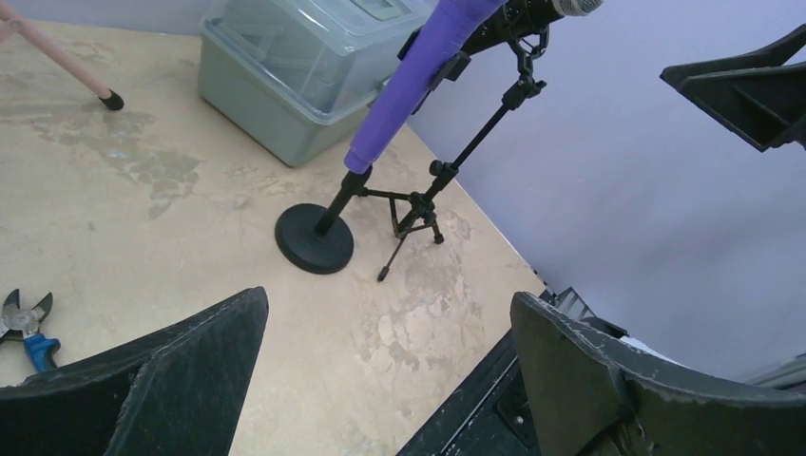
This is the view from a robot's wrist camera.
Lining my fingers up with the round-base support at (320, 254) takes a sideways move of 4.2 inches to the left.
From the end effector fingertips to the purple mic at (457, 18) it is 9.8 inches.
The round-base support at (320, 254) lies ahead of the gripper tips, along the gripper axis, by 9.9 inches.
